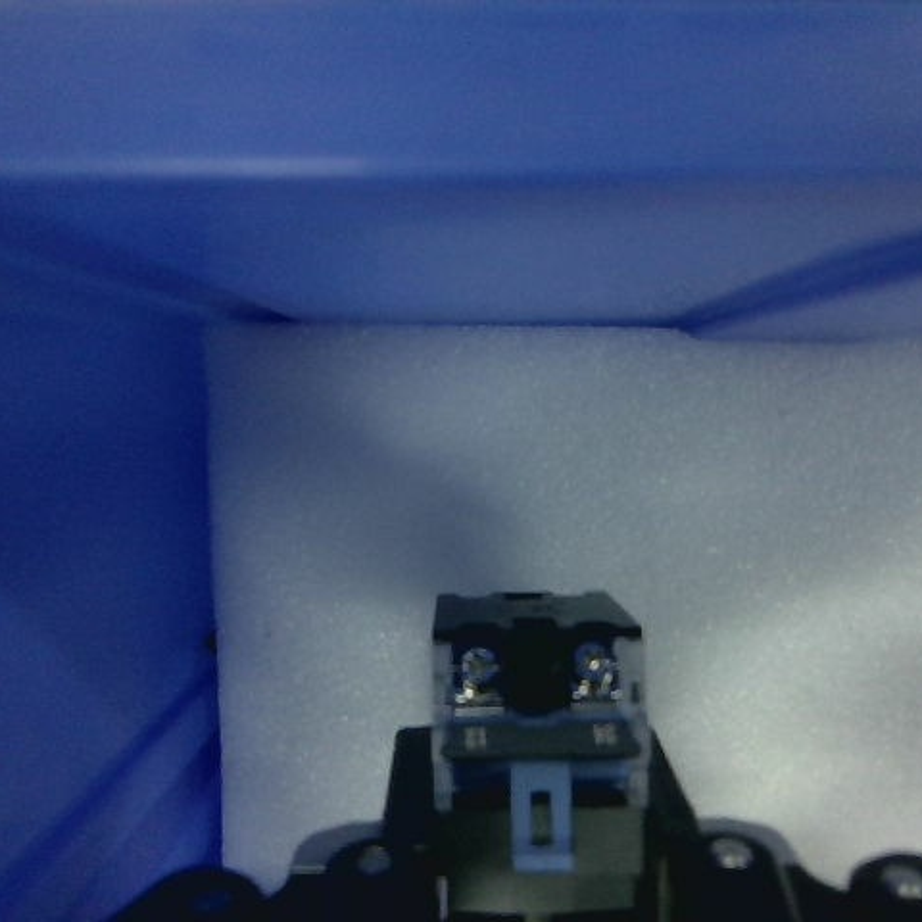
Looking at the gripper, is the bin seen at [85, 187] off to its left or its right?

left

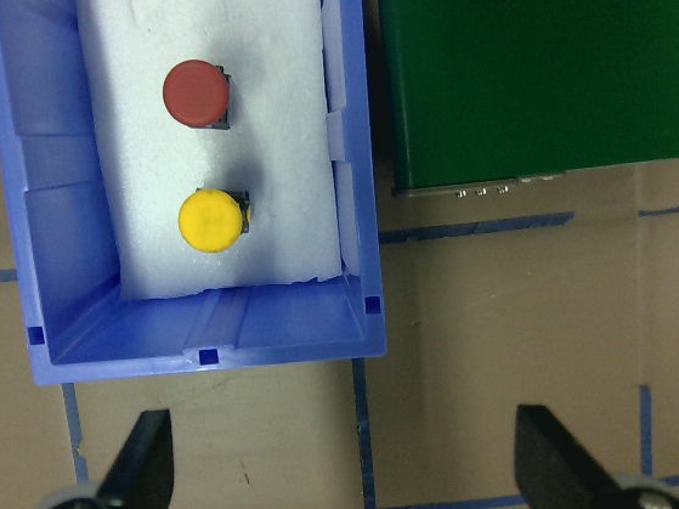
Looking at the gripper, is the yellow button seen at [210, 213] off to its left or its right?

left

